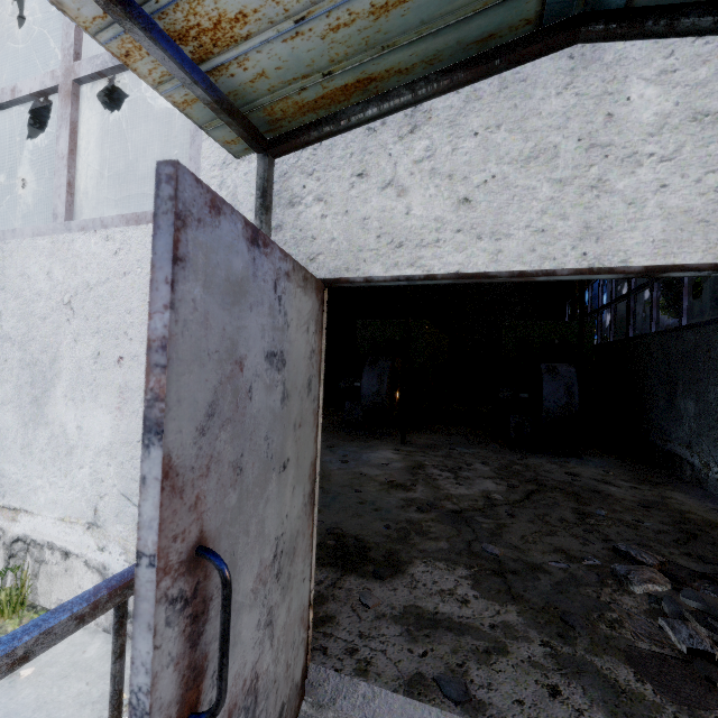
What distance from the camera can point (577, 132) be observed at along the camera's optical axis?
1.52 meters

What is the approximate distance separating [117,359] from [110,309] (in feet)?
1.15

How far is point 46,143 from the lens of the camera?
9.01 meters

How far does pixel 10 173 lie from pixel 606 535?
54.0ft

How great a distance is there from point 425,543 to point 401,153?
3392 millimetres

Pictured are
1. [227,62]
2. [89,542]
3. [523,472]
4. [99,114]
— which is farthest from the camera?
[99,114]

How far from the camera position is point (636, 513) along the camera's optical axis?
4.59 m

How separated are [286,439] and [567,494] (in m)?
5.23

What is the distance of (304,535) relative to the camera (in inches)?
69.2

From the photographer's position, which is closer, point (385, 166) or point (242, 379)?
point (242, 379)

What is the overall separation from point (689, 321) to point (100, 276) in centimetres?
882

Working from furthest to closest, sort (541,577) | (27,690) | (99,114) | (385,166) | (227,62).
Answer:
(99,114) → (541,577) → (27,690) → (385,166) → (227,62)

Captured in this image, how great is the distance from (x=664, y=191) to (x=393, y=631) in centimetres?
282

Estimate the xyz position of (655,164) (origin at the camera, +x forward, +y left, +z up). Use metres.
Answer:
(1.43, -1.18, 0.77)

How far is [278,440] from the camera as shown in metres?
1.38

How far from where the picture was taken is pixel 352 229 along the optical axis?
1.86m

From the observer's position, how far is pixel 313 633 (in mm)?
2322

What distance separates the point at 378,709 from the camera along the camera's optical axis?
1.83 meters

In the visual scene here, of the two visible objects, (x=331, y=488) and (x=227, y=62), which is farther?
(x=331, y=488)

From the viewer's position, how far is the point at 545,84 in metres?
1.57

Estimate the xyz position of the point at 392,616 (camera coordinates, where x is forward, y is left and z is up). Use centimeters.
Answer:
(251, -23, -180)

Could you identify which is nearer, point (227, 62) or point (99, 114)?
point (227, 62)

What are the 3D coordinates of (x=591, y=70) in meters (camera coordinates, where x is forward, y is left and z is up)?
(1.51, -0.98, 1.22)
